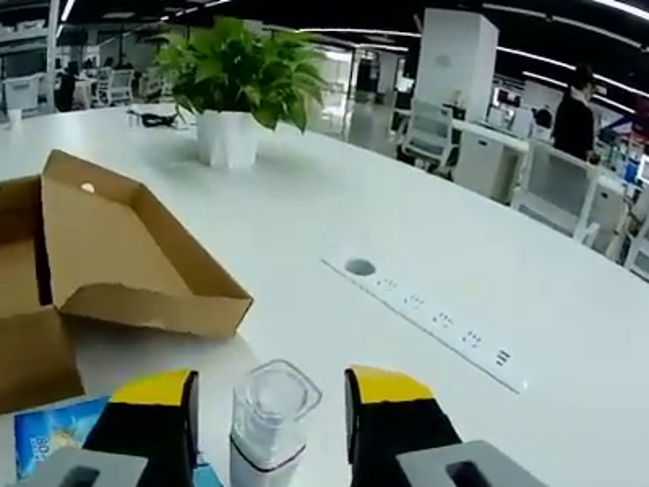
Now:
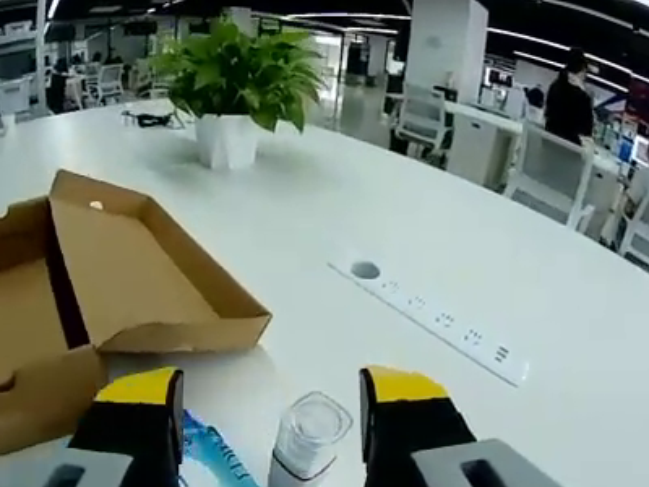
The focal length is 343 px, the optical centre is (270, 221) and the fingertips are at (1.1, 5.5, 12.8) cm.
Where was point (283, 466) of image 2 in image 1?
[240, 453]
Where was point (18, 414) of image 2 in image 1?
out of view
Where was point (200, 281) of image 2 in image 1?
[180, 261]
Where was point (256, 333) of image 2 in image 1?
[236, 319]
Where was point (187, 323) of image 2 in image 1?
[153, 291]
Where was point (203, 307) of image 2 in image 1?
[180, 286]
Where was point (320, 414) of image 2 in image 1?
[281, 385]
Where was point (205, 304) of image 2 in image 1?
[182, 283]
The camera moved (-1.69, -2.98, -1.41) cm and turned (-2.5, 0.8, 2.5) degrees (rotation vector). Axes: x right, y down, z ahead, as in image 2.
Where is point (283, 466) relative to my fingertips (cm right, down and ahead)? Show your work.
Same point in image 1: (240, 453)
Lens distortion: too large to triangulate
Estimated depth ≈ 14.6 cm
Right of the camera ≈ 0.6 cm
Down from the camera ≈ 12.8 cm
From the fingertips = (right, down, depth) - fingertips = (0.6, 12.8, 14.6) - (1.1, 5.5, 12.8) = (-0.5, 7.3, 1.8) cm
Would the fingertips close on that exact spot? no
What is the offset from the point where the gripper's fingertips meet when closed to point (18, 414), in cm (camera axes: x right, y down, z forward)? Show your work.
Same point in image 1: out of view, so can't triangulate
Estimated depth ≈ 16.5 cm
Right of the camera ≈ -18.0 cm
Down from the camera ≈ 13.8 cm
From the fingertips = (right, down, depth) - fingertips = (-18.0, 13.8, 16.5) - (1.1, 5.5, 12.8) = (-19.1, 8.3, 3.7) cm
Would the fingertips close on that exact spot? no
